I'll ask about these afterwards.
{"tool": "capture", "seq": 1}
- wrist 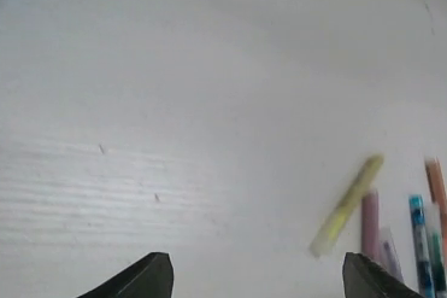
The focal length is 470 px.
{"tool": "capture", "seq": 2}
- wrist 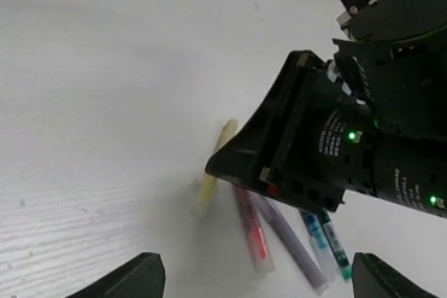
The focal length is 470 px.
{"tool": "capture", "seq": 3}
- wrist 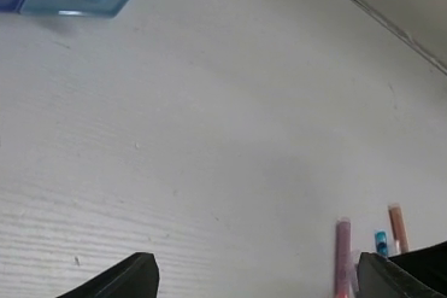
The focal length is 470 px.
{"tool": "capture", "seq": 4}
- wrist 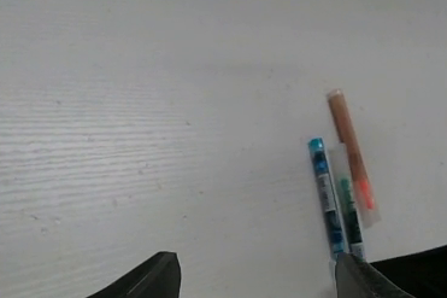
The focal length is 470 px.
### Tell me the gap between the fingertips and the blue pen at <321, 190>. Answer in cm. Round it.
23 cm

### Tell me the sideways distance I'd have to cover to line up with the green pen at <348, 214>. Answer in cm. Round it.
right 7 cm

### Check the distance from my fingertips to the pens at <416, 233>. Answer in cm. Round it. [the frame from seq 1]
31 cm

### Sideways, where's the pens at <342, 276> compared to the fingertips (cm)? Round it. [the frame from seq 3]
right 7 cm

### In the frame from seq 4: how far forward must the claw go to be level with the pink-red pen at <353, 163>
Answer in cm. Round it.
20 cm

